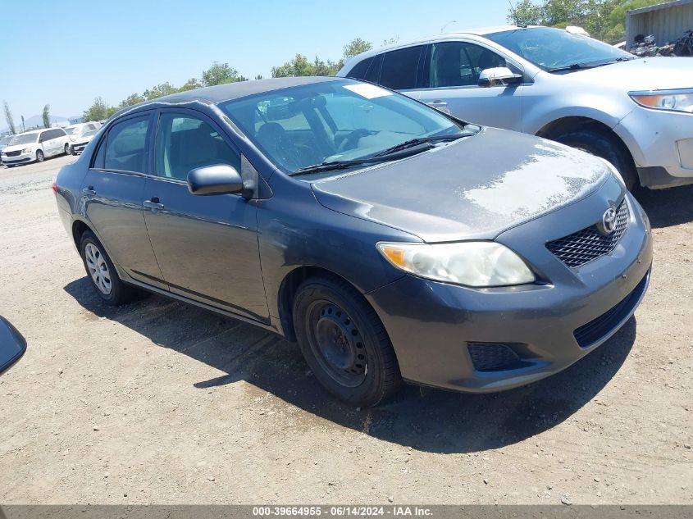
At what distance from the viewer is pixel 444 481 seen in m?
2.67

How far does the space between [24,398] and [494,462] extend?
10.5 ft

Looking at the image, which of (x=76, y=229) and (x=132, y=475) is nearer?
(x=132, y=475)

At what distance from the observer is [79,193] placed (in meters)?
5.25

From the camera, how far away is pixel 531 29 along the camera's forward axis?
6.60 m

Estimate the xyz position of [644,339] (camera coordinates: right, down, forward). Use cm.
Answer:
(172, 46, 351)

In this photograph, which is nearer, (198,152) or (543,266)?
(543,266)

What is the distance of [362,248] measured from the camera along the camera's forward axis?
114 inches

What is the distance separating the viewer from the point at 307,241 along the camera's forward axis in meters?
3.14

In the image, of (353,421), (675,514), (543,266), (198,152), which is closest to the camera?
(675,514)

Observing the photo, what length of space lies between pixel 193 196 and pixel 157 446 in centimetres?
154

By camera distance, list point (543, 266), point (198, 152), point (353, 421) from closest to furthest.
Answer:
point (543, 266) < point (353, 421) < point (198, 152)

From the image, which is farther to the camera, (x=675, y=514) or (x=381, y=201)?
(x=381, y=201)

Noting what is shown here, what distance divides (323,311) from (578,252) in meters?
1.31

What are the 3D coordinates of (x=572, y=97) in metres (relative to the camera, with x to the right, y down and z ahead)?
(2.02, -1.44, 5.44)

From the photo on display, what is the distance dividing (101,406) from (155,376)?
0.39 meters

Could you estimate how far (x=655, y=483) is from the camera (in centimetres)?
246

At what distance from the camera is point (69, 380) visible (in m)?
4.30

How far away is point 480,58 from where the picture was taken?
6312 mm

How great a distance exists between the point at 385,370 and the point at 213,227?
1444 mm

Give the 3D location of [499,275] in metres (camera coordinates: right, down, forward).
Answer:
(0.68, 0.07, 2.70)

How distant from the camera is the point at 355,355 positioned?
3.15m

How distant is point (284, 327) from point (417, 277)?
1115mm
